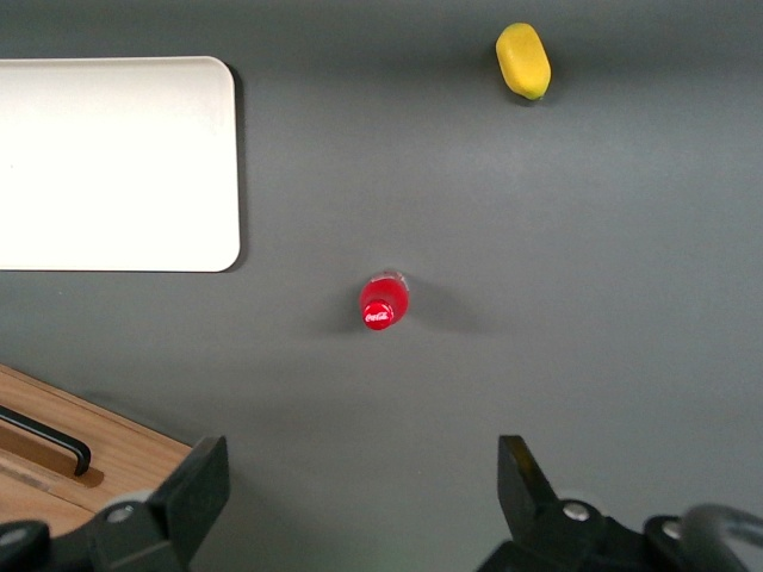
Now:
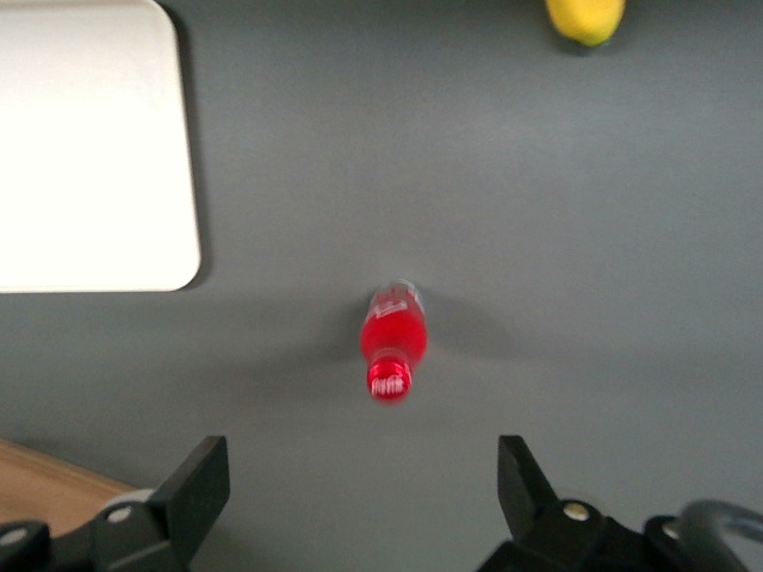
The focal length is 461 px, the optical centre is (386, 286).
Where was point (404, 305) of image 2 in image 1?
[393, 277]
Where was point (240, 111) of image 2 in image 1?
[277, 139]
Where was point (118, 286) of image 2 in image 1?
[175, 268]
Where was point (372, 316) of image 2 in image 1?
[369, 286]
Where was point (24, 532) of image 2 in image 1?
on the gripper
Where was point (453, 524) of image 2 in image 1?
[430, 470]
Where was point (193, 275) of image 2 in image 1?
[234, 260]
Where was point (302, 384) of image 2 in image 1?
[313, 349]
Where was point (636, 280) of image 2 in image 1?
[571, 272]
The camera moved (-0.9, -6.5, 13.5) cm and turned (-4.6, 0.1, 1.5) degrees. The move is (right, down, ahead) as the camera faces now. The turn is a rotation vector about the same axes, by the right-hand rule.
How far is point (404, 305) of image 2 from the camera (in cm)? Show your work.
In image 1: (393, 277)
Lens distortion: small
Corrected for the turn = (393, 277) rotated by (4.6, -0.1, -1.5) degrees = (392, 240)
Shift in y = 240 - 305 = -65 px
Pixels from centre = 240 - 286 = -46 px
Depth = (focal length * move down - pixels from centre * move ahead) / shift = (461 * (-6.5) - (-46) * 13.5) / (-65) = (-2996.5 - (-621)) / (-65) = -2375.5 / (-65) = 36.5 cm
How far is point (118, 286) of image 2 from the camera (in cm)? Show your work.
In image 1: (175, 268)
Lens distortion: small
Corrected for the turn = (175, 268) rotated by (4.6, -0.1, -1.5) degrees = (172, 236)
Shift in x = 172 - 118 = 54 px
Pixels from centre = 172 - 386 = -214 px
Depth = (focal length * move right - pixels from centre * move ahead) / shift = (461 * (-0.9) - (-214) * 13.5) / 54 = (-414.9 - (-2889)) / 54 = 2474.1 / 54 = 45.8 cm
